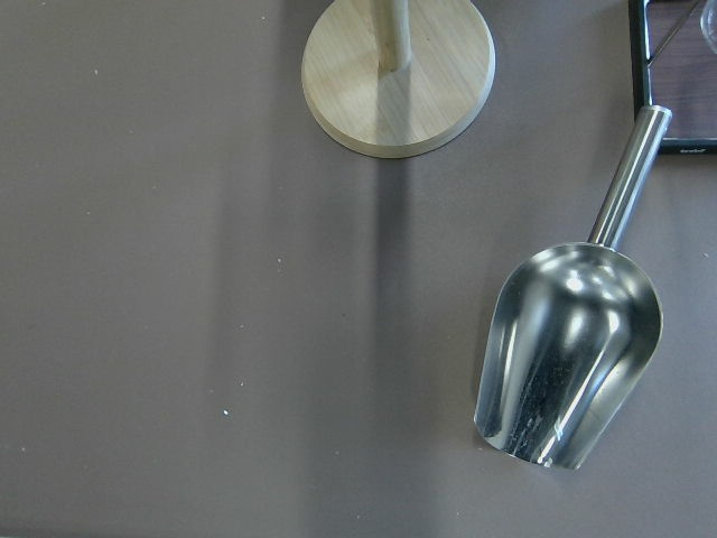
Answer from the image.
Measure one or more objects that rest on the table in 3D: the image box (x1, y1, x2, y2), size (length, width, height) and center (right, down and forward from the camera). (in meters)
metal scoop: [475, 105, 671, 469]; [0.230, 0.093, 0.056]; [0.146, 0.014, 0.336] m

